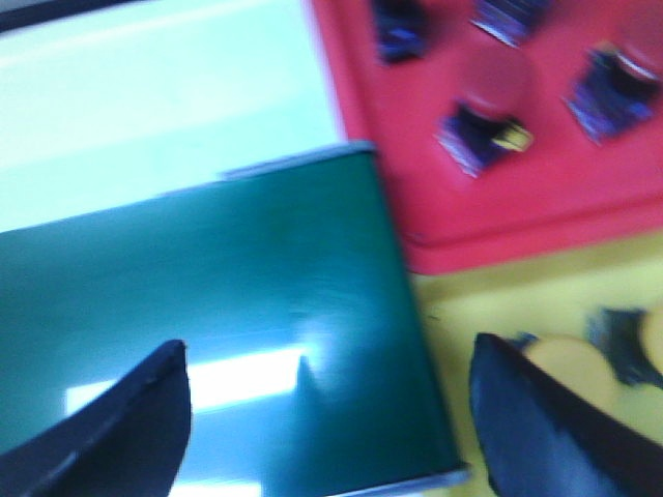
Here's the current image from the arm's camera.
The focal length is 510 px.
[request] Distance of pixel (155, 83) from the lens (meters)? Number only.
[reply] 0.352
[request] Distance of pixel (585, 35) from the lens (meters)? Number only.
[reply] 0.334
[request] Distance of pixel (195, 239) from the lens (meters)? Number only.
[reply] 0.248
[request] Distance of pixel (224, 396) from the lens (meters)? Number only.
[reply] 0.231
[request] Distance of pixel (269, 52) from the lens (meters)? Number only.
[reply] 0.352
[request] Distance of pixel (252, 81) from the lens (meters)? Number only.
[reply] 0.348
